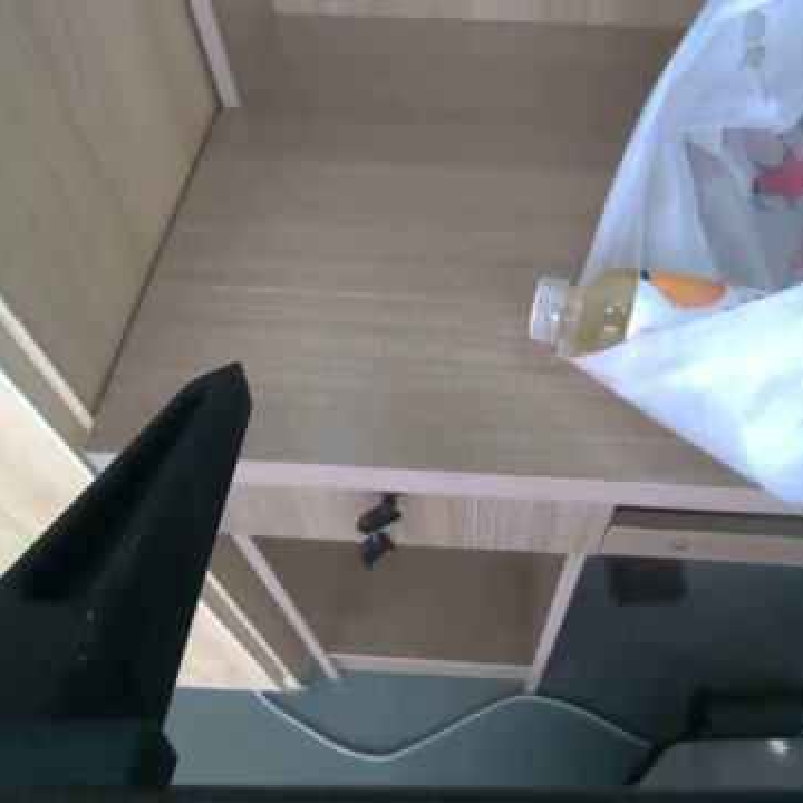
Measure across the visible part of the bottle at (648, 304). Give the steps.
Actual size ≈ 12.3 cm
Edge pixels: (532, 320), (753, 290)
Size in pixels = sqrt((753 - 532)^2 + (320 - 290)^2) = 223 px
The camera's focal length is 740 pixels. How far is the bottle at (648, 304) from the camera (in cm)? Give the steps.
Depth = focal length * actual size / size in pixels = 740 * 12.3 / 223 = 40.8 cm
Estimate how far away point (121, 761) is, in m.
0.065
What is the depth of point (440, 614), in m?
0.962
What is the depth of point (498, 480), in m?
0.409
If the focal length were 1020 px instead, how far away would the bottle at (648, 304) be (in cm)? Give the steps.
Depth = focal length * actual size / size in pixels = 1020 * 12.3 / 223 = 56.3 cm
